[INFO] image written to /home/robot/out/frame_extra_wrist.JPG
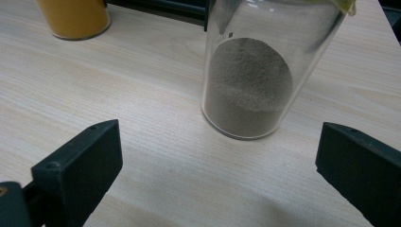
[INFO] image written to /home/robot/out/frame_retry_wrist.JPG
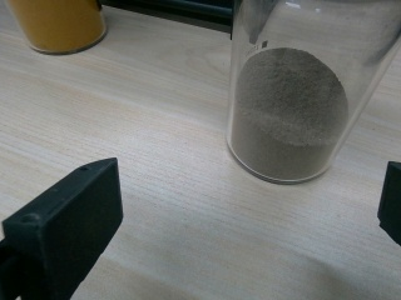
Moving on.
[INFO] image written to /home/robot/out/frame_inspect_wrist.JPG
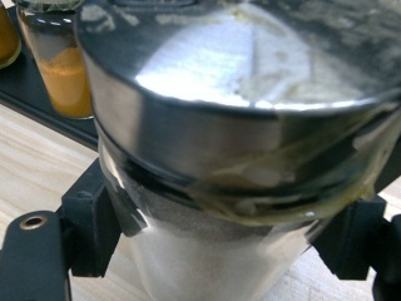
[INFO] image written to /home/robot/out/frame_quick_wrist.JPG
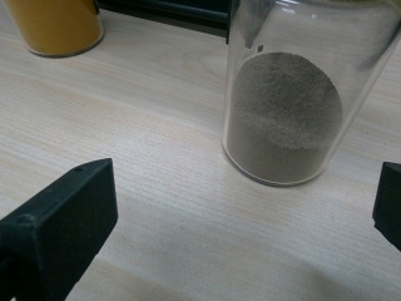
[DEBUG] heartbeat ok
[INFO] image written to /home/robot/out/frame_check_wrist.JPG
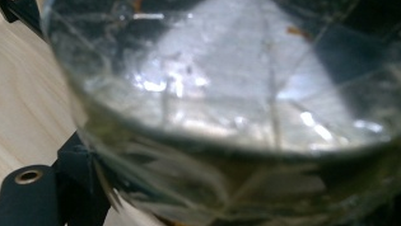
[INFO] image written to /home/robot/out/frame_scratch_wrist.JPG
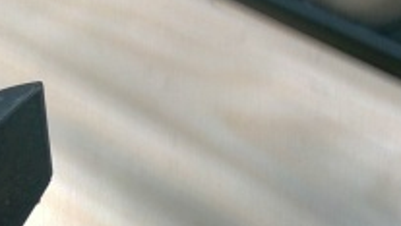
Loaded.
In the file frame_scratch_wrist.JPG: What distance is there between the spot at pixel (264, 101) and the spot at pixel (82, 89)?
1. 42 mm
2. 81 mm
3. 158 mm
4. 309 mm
2
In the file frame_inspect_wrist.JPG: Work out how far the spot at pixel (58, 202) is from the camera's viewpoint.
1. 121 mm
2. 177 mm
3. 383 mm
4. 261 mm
2
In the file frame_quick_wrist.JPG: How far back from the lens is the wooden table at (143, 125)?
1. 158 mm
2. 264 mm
1
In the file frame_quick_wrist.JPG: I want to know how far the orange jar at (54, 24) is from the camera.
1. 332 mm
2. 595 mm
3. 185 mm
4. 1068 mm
3
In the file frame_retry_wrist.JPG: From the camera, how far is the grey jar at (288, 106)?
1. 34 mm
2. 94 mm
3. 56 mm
2
